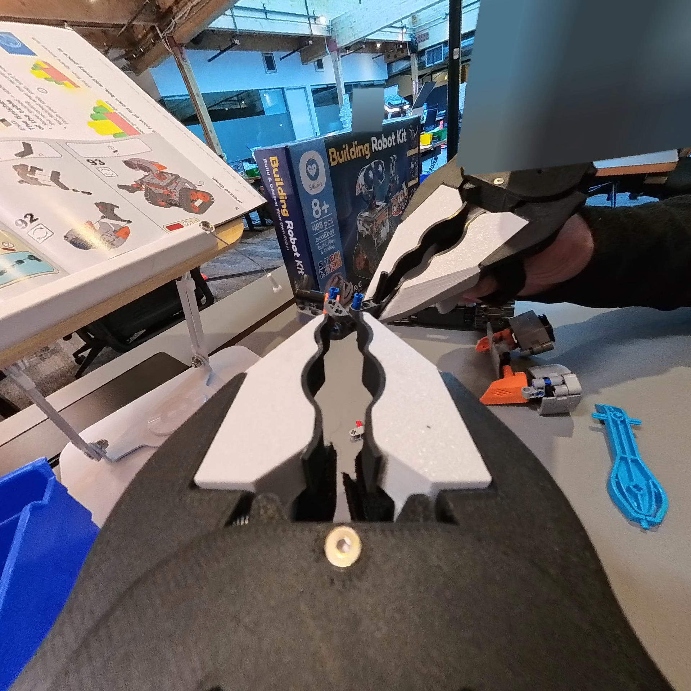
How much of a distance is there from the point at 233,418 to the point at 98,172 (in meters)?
0.305

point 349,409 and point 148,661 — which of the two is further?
point 349,409

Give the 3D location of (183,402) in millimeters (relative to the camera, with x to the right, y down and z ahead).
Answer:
(-186, 65, 332)

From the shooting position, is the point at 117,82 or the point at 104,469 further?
the point at 117,82

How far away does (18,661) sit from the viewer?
0.109 metres

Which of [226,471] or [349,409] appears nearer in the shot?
[226,471]

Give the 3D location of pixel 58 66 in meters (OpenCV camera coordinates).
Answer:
(-0.292, -0.284, 0.294)

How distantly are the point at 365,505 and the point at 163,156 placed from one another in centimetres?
39.1

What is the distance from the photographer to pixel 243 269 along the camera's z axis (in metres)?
3.199

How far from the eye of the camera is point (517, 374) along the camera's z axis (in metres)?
0.247

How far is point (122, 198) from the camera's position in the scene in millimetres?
251

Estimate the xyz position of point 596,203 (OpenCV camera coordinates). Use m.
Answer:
(1.680, -0.946, 1.938)

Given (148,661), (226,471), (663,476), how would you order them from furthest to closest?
(663,476) → (226,471) → (148,661)

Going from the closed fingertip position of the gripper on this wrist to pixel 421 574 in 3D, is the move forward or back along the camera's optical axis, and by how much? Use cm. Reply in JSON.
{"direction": "back", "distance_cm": 10.6}

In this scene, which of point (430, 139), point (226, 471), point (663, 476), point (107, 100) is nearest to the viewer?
point (226, 471)

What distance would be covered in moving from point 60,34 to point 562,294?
587mm

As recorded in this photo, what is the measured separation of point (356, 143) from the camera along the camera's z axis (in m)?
0.388

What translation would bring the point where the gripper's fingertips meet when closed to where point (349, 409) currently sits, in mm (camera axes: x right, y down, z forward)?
(4, 80, 141)

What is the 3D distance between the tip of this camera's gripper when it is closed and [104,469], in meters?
0.303

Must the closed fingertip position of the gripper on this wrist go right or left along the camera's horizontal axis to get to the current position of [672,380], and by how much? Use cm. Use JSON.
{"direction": "right", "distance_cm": 28.1}

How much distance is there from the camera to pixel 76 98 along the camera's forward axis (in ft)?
0.940

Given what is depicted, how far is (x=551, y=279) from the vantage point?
227mm

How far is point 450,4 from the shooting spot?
1.120 meters

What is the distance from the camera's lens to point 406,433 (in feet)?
0.242

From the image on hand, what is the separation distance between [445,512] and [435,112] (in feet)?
20.497

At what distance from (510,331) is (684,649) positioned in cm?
22.2

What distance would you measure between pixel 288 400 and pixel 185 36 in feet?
24.147
